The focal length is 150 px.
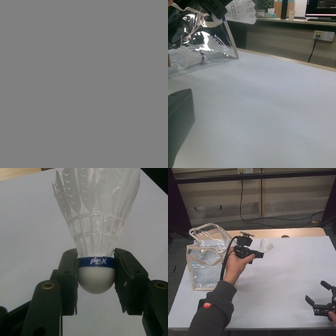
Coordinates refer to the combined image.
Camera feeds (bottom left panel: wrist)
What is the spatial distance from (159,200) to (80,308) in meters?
0.36

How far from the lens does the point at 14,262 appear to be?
0.22 m

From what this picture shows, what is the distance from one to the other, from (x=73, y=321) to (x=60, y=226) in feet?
0.52

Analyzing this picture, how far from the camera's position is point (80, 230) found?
0.298 feet

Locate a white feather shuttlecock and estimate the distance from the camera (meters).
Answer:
[97, 224], 0.088 meters

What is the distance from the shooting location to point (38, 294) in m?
0.06

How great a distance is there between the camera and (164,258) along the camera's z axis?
0.32 metres

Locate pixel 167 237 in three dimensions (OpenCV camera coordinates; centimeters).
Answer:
(19.3, -3.3, 35.2)

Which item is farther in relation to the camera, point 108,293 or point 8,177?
point 8,177

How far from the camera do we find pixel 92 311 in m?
0.23

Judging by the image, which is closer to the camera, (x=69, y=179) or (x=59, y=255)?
(x=69, y=179)

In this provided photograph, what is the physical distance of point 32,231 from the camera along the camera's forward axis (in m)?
0.26

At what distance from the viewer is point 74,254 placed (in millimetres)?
99

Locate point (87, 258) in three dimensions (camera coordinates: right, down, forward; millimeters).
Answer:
(2, 4, 91)

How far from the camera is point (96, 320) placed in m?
0.22

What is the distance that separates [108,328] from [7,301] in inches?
5.81

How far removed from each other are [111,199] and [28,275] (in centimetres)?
17.9

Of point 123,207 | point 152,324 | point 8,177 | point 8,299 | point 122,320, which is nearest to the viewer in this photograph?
point 152,324
